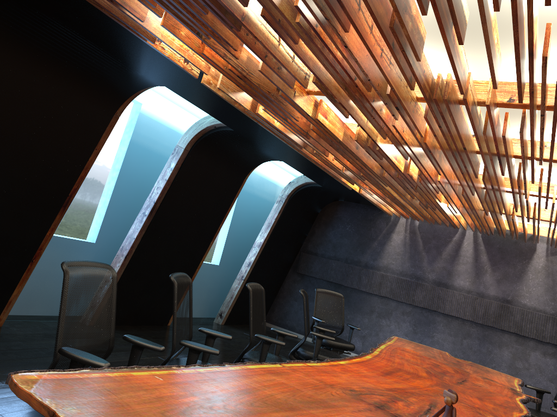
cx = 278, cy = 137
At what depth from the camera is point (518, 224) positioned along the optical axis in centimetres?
899

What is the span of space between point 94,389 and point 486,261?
8.51 m

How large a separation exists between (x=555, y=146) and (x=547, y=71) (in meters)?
2.18

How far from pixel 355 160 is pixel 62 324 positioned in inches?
162

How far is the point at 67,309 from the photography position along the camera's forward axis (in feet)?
8.88

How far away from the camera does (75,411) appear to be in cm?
181

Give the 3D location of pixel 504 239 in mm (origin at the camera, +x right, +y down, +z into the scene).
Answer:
(4269, 1932, 9010)

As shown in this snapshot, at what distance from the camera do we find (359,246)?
33.5ft

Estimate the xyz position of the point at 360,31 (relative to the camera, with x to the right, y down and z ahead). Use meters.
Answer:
(0.48, -0.62, 2.79)

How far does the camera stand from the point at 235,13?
2.99 m

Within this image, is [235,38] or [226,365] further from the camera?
[235,38]

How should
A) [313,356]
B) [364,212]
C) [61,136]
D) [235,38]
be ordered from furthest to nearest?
[364,212], [313,356], [61,136], [235,38]

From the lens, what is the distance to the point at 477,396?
423cm

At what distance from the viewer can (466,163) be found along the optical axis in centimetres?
493

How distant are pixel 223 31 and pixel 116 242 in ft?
16.9

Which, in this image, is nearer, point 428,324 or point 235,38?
point 235,38

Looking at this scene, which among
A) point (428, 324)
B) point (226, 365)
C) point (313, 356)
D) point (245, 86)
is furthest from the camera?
point (428, 324)

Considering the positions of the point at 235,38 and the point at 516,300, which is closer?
the point at 235,38

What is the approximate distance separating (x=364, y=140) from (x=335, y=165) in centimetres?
139

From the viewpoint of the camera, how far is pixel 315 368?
11.9 ft

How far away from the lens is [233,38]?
3459 mm

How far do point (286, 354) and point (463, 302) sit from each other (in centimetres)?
348

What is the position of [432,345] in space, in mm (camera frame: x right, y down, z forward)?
(2901, 3931, 8976)
